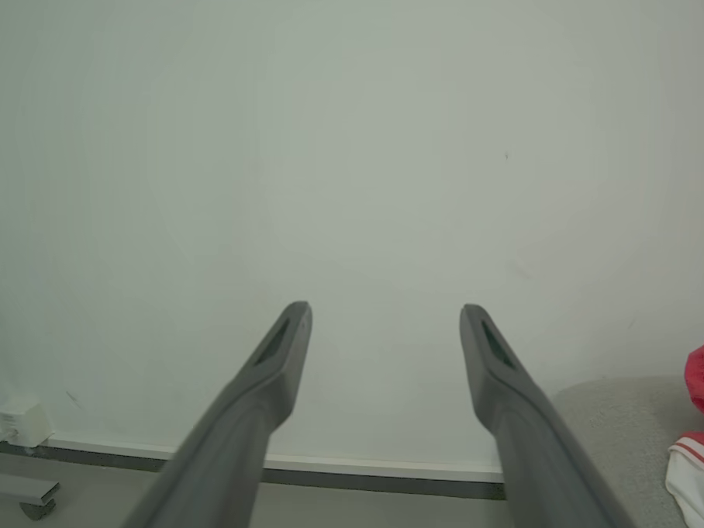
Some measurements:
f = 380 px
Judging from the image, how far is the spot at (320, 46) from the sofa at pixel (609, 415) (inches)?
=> Roughly 21.6 in.
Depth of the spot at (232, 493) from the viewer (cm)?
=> 6.2 cm.
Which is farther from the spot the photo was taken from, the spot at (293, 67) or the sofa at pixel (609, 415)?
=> Farther: the spot at (293, 67)
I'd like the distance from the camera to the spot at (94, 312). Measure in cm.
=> 74.0 cm, roughly.
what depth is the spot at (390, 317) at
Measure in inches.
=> I'd estimate 23.3 in.
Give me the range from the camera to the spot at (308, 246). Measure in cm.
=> Roughly 59.3 cm.
